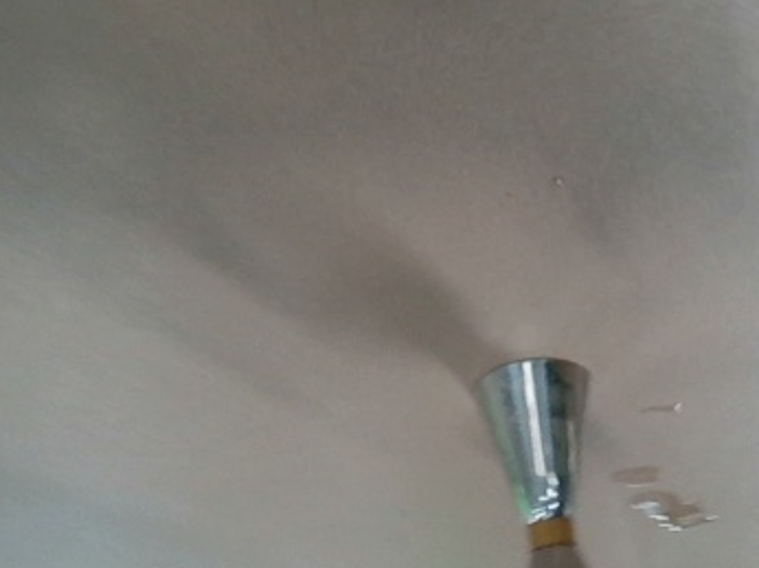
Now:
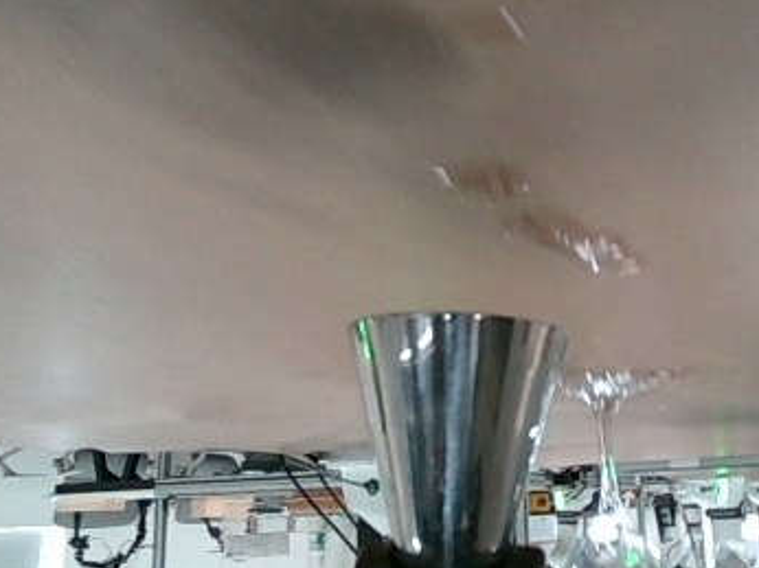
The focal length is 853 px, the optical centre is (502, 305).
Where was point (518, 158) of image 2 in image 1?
[653, 462]
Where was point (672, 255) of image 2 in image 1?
[726, 515]
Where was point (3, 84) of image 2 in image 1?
[424, 441]
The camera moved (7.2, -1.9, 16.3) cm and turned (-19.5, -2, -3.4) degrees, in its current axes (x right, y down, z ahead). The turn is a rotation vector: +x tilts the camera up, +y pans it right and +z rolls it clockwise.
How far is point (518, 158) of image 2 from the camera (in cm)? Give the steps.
In image 1: (653, 462)
Lens distortion: small
With the camera's turn undone = (653, 462) rotated by (19.5, 2, 3.4) degrees = (682, 179)
Disparity in x = 682 - 518 = 164 px
Pixels from centre = 682 - 502 = 180 px
Depth = (focal length * move right - pixels from centre * move ahead) / disparity = (853 * 7.2 - 180 * 16.3) / 164 = (6141.6 - 2934) / 164 = 3207.6 / 164 = 19.6 cm
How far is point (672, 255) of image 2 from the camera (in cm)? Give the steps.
In image 1: (726, 515)
Lens distortion: small
With the camera's turn undone = (726, 515) rotated by (19.5, 2, 3.4) degrees = (748, 235)
Disparity in x = 748 - 672 = 76 px
Pixels from centre = 748 - 502 = 246 px
Depth = (focal length * move right - pixels from centre * move ahead) / disparity = (853 * 7.2 - 246 * 16.3) / 76 = (6141.6 - 4009.8) / 76 = 2131.8 / 76 = 28.1 cm
